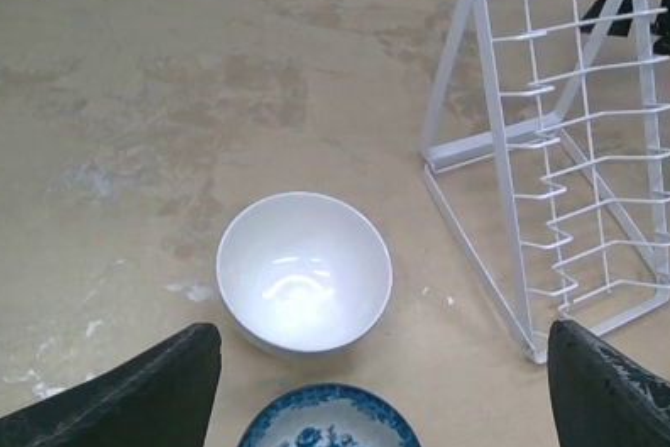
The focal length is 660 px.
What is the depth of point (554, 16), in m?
0.75
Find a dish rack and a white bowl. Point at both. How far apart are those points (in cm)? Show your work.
Dish rack: pixel (564, 107), depth ≈ 65.4 cm
White bowl: pixel (303, 268), depth ≈ 47.7 cm
Gap across the image ≈ 27.1 cm
Depth gap = 65.4 − 47.7 = 17.7 cm
Straight-line distance = √(gap across the image² + depth gap²) = √(27.1² + 17.7²) = 32.4 cm
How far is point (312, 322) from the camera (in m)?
0.47
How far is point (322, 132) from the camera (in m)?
0.58
